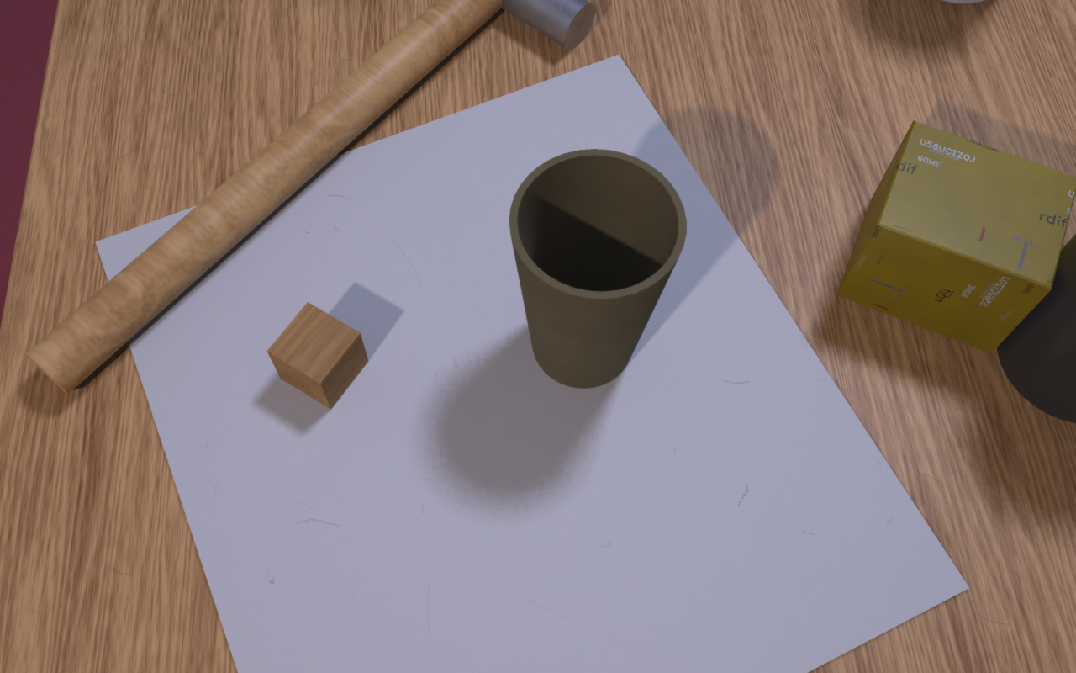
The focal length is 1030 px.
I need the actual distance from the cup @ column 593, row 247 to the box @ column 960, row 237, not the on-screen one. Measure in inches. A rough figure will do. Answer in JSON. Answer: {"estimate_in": 6}
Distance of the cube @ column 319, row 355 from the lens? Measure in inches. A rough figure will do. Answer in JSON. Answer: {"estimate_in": 17}
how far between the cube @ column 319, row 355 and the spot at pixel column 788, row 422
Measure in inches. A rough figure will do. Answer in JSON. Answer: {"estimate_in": 8}
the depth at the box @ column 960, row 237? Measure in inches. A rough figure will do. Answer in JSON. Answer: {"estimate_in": 17}
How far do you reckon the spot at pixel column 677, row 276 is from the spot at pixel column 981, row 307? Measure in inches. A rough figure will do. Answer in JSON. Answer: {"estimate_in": 5}
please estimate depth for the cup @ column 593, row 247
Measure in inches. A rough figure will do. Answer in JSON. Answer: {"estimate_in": 17}
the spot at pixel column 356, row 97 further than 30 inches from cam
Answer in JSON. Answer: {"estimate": false}
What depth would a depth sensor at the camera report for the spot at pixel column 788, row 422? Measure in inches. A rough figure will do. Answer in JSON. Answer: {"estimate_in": 18}
